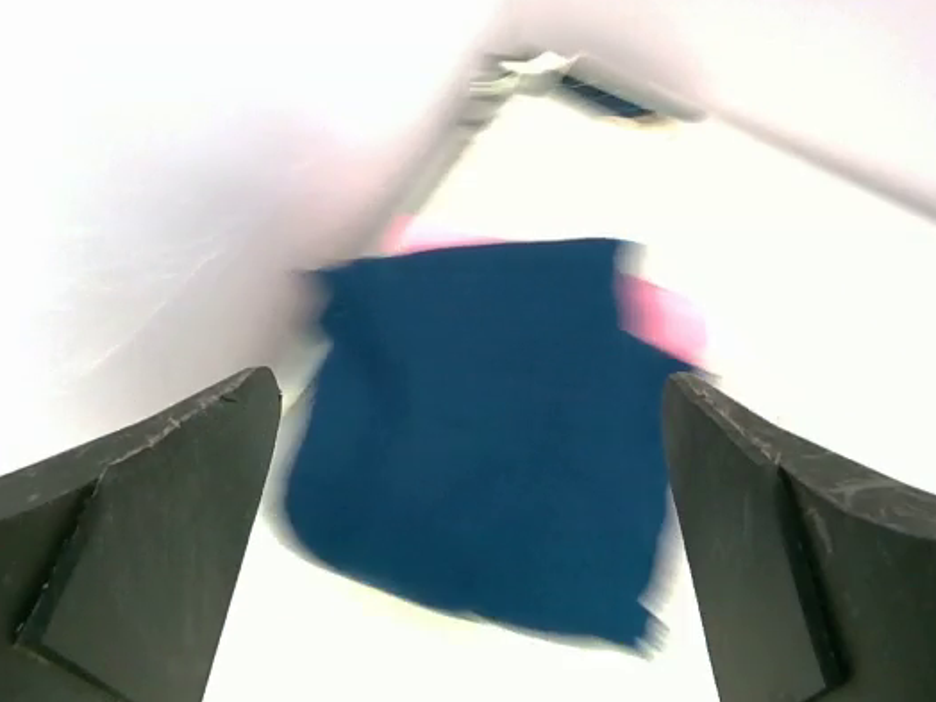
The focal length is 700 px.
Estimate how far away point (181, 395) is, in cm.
40.2
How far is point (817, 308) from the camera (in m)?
0.45
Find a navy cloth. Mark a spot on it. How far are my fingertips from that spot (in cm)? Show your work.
Where the fingertips would meet: pixel (466, 387), depth ≈ 14.9 cm
Navy cloth: pixel (479, 470), depth ≈ 38.8 cm
Forward = object depth − fingertip depth = 38.8 − 14.9 = 23.9 cm
Right of the fingertips ≈ -0.1 cm
Down from the fingertips ≈ 7.3 cm
Straight-line distance = √(forward² + right² + down²) = √(23.9² + (-0.1)² + 7.3²) = 25.0 cm
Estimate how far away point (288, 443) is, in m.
0.42
